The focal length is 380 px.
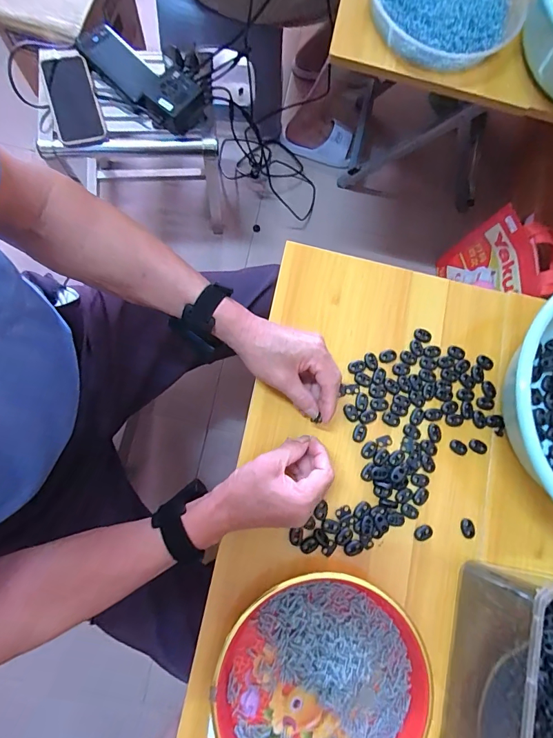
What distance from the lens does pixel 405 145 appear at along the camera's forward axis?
83.7 cm

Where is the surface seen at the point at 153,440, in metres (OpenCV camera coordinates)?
(-0.287, 0.167, 0.896)

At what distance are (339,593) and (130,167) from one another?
88.1 cm

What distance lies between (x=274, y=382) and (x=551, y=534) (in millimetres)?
371

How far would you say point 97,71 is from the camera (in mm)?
624

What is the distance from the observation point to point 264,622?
40.6cm

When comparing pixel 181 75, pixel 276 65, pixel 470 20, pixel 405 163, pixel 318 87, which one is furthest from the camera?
pixel 405 163

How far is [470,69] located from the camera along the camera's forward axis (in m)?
0.519

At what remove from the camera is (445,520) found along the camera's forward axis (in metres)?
0.443

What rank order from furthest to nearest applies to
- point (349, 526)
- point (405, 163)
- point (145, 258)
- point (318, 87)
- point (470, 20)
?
point (405, 163) > point (318, 87) > point (470, 20) > point (349, 526) > point (145, 258)

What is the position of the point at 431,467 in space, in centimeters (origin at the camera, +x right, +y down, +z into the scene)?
(18.1, 11.5, 44.8)

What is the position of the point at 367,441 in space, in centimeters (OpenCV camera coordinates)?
(10.7, 8.5, 45.1)

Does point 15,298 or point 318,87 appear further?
point 318,87

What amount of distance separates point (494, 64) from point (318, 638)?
0.757 meters

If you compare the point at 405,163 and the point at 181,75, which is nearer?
the point at 181,75

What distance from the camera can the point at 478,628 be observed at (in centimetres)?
41.2

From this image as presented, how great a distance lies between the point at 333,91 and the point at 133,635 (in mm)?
1225

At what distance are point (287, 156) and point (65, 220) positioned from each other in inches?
31.00

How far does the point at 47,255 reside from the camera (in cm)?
35.7

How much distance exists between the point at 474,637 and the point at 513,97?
67.5 centimetres

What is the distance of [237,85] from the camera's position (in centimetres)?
96.7

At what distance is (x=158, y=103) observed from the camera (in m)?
0.608
